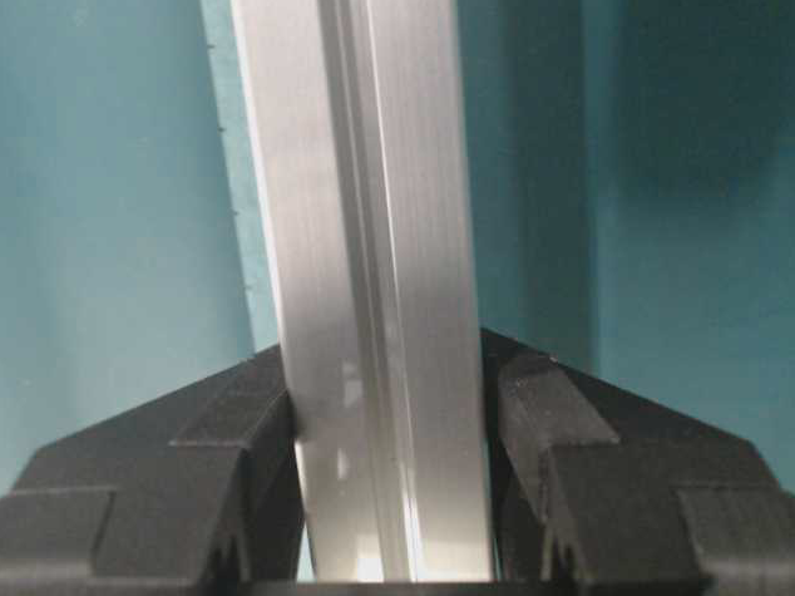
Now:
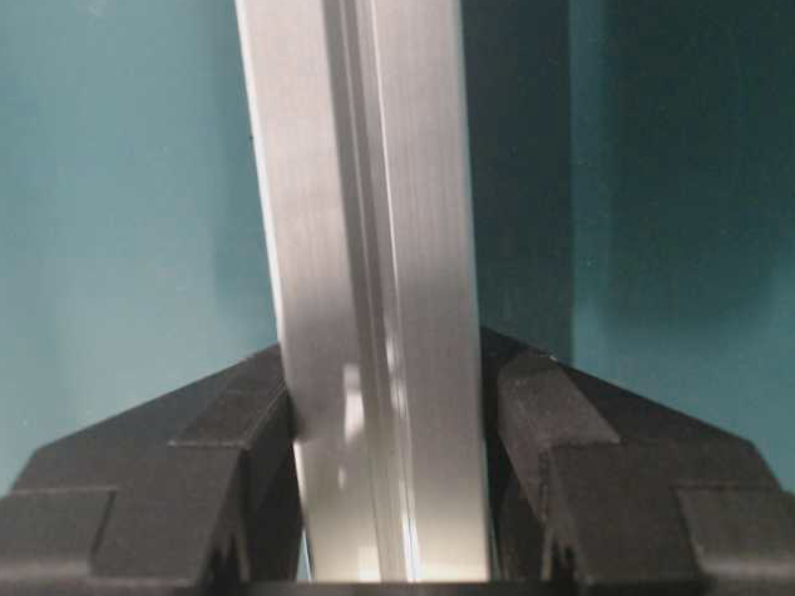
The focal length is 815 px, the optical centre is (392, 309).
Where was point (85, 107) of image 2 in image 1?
[98, 120]
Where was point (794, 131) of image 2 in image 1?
[704, 137]
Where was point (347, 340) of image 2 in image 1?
moved
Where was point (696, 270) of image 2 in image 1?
[625, 256]
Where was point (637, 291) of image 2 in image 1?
[575, 275]
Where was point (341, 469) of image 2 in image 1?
moved
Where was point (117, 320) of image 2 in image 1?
[126, 304]
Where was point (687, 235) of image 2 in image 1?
[617, 226]
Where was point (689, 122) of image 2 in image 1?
[615, 130]
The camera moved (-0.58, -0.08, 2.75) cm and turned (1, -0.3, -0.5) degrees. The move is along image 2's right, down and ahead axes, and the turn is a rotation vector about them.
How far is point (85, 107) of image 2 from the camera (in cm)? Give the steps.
Same point in image 1: (98, 120)
Lens distortion: small
Corrected for the turn = (98, 120) rotated by (-1, 0.3, 0.5) degrees = (106, 133)
Parallax in y = 133 − 107 = 26 px
Pixels from centre = 133 − 309 = -176 px
Depth = (focal length × move down − pixels from centre × move ahead) ÷ parallax = (815 × (-0.08) − (-176) × 2.75) ÷ 26 = (-65.2 − (-484)) ÷ 26 = 418.8 ÷ 26 = 16.1 cm
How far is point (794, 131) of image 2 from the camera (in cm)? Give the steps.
Same point in image 1: (704, 137)
Lens distortion: small
Corrected for the turn = (704, 137) rotated by (-1, 0.3, 0.5) degrees = (709, 154)
Parallax in x = 709 − 794 = -85 px
Pixels from centre = 709 − 392 = 317 px
Depth = (focal length × move right − pixels from centre × move ahead) ÷ parallax = (815 × (-0.58) − 317 × 2.75) ÷ (-85) = (-472.7 − 871.75) ÷ (-85) = -1344.45 ÷ (-85) = 15.8 cm
